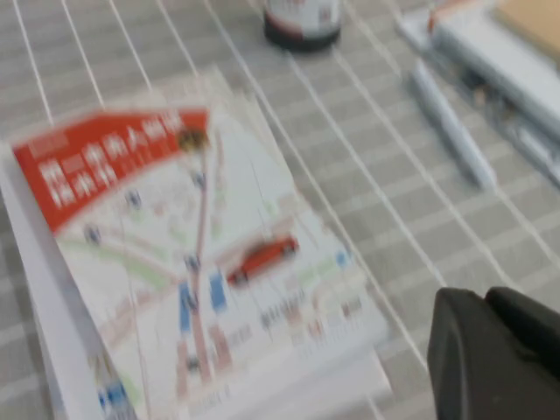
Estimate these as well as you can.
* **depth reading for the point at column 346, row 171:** 45 cm
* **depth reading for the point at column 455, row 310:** 10 cm
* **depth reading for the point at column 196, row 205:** 39 cm
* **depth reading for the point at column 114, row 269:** 36 cm
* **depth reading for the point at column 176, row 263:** 37 cm
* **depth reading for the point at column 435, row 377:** 11 cm
